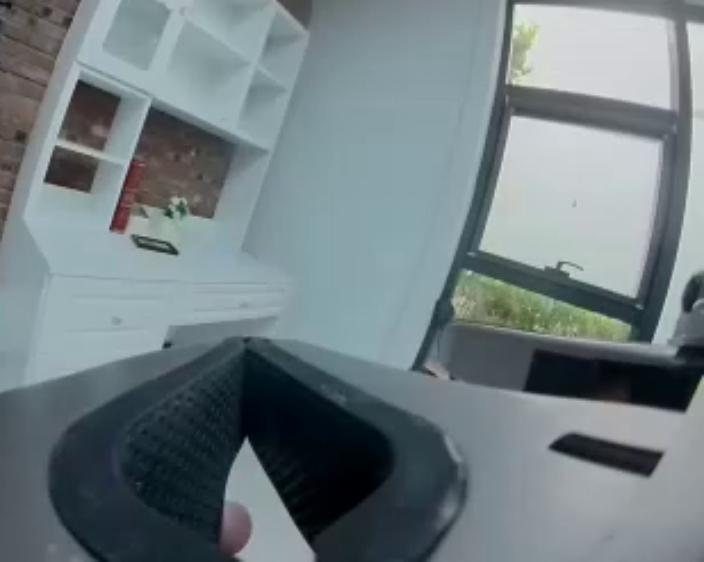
the surface at (276, 317) observed depth = 1.48 m
camera-to-surface at (377, 240) distance = 1.58 m
camera depth of the surface at (231, 210) = 1.60 m
distance camera to the surface at (550, 153) = 1.62 m
lens-to-surface at (436, 51) distance = 1.45 m
the surface at (365, 71) depth value = 1.56 m
the surface at (324, 55) range from camera = 1.64 m
est. distance the surface at (276, 317) to the surface at (377, 240) = 0.55 m
